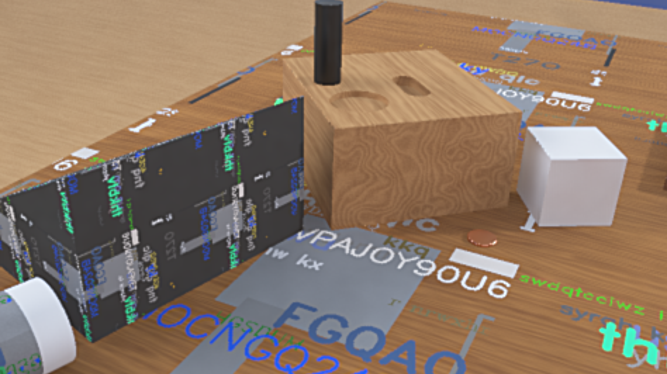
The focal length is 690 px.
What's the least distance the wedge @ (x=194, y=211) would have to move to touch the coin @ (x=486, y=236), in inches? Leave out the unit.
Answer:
4
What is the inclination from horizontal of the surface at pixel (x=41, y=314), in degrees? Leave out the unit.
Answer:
40
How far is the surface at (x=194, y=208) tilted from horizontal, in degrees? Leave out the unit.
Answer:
90
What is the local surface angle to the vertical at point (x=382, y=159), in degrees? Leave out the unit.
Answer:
0
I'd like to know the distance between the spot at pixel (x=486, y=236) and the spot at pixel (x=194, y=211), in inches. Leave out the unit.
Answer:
7
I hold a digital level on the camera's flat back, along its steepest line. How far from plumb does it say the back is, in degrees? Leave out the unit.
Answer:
28
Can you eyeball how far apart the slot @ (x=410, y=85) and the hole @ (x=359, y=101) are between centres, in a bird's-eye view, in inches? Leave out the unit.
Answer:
2
